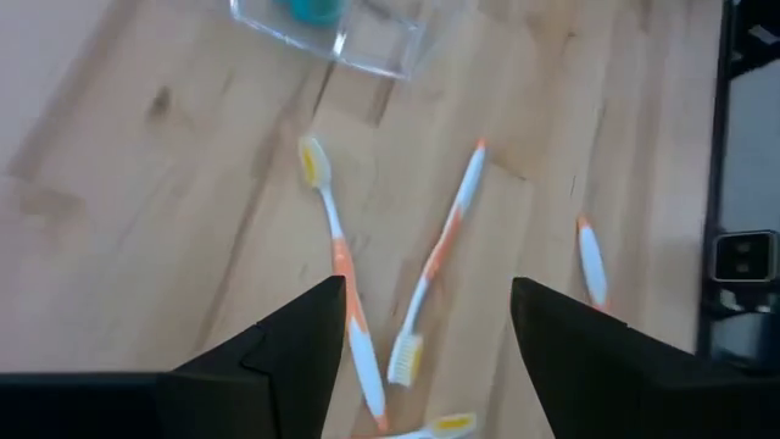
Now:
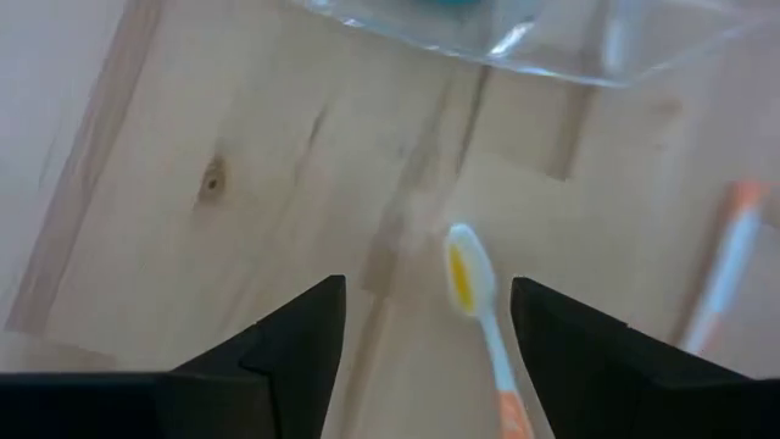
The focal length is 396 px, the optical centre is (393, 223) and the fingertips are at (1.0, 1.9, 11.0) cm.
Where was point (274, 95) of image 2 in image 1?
[202, 63]
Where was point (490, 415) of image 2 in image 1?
[326, 250]
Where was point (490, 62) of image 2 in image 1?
[333, 58]
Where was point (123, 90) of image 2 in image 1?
[104, 49]
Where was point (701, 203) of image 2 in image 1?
[457, 144]
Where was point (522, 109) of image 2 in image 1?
[352, 86]
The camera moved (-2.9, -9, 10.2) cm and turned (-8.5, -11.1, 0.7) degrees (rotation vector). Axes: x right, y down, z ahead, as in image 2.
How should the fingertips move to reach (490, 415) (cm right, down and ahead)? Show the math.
Match in image 1: (326, 250)
Lens distortion: small
Without the rotation = (326, 250) rotated by (8.5, 11.1, -0.7) degrees = (403, 191)
Parallax in y = 191 - 415 = -224 px
Pixels from centre = 191 - 223 = -32 px
Depth = (focal length * move down - pixels from centre * move ahead) / parallax = (396 * (-9) - (-32) * 10.2) / (-224) = (-3564 - (-326.4)) / (-224) = -3237.6 / (-224) = 14.5 cm
Right of the camera = (x - centre x) * depth / focal length = (490 - 393) * 14.5 / 396 = 3.6 cm
Down from the camera = (y - centre y) * depth / focal length = (415 - 223) * 14.5 / 396 = 7.0 cm
Offset = (right, down, depth) - fingertips = (3.6, 7.0, 14.5) - (1.0, 1.9, 11.0) = (2.6, 5.1, 3.5) cm
Is that point where the fingertips would close? no
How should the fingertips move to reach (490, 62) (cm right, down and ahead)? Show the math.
Match in image 1: (333, 58)
Lens distortion: small
Without the rotation = (333, 58) rotated by (8.5, 11.1, -0.7) degrees = (406, -13)
Parallax in x = 406 - 490 = -84 px
Pixels from centre = 406 - 393 = 13 px
Depth = (focal length * move right - pixels from centre * move ahead) / parallax = (396 * (-2.9) - 13 * 10.2) / (-84) = (-1148.4 - 132.6) / (-84) = -1281 / (-84) = 15.2 cm
Right of the camera = (x - centre x) * depth / focal length = (490 - 393) * 15.2 / 396 = 3.7 cm
Down from the camera = (y - centre y) * depth / focal length = (62 - 223) * 15.2 / 396 = -6.2 cm
Offset = (right, down, depth) - fingertips = (3.7, -6.2, 15.2) - (1.0, 1.9, 11.0) = (2.7, -8.1, 4.2) cm
Is that point where the fingertips would close? no
